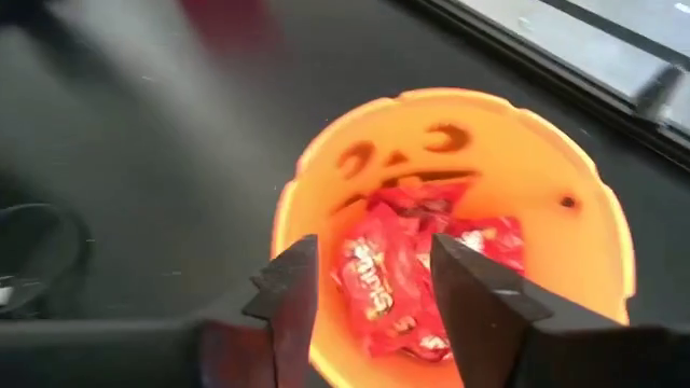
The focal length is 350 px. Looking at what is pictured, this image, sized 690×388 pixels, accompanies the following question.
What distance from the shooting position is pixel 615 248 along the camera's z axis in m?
0.17

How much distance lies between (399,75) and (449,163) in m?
0.16

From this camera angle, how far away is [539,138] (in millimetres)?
202

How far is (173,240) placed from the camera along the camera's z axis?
32.6cm

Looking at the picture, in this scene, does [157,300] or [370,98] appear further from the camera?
[370,98]

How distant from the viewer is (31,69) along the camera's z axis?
0.43m

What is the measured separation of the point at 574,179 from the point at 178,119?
0.37m

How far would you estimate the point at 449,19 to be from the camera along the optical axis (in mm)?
404

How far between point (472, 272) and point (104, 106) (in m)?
0.46

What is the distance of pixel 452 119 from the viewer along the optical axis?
8.75 inches

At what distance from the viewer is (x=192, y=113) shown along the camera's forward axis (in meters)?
0.39

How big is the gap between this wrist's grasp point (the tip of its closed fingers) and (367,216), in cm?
16.3

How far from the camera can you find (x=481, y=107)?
0.686 ft

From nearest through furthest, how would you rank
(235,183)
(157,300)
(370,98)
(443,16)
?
1. (157,300)
2. (235,183)
3. (370,98)
4. (443,16)

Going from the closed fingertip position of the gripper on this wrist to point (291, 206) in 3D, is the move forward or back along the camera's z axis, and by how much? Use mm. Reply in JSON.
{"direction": "forward", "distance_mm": 81}

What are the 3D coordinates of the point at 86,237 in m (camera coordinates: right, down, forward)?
(-0.249, 0.044, 0.335)

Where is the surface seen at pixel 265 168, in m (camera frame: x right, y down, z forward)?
(-0.078, -0.023, 0.349)

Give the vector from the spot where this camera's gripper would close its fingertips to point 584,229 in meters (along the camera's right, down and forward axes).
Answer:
(0.119, 0.002, 0.078)

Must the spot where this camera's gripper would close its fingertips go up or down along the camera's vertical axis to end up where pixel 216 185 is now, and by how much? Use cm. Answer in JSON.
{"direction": "up", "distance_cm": 2.4}

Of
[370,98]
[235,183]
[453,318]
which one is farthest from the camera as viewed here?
[370,98]

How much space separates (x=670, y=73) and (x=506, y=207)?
0.23m

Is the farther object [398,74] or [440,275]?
[398,74]

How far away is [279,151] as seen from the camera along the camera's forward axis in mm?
356

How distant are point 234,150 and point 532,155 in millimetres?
273

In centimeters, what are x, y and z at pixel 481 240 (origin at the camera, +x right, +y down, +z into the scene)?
(10.5, 3.8, 26.8)

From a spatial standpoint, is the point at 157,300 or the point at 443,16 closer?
the point at 157,300

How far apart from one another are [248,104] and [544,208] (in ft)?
0.99
